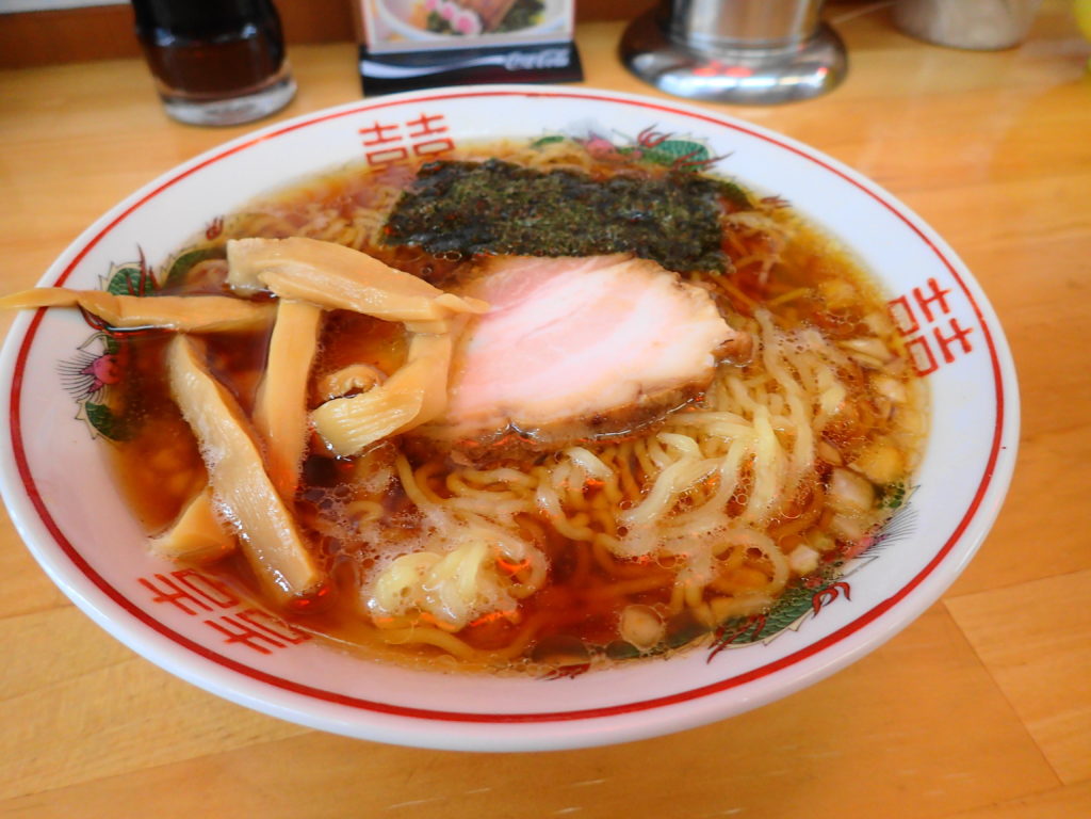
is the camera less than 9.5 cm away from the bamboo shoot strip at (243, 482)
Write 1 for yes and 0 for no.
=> 0
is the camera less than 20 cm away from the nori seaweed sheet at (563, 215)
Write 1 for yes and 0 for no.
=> 0
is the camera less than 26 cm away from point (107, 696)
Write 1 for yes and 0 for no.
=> 1
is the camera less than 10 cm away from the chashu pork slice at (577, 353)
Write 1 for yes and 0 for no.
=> 0
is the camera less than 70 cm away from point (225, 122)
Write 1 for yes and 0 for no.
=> 1
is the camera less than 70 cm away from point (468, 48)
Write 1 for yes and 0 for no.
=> 1
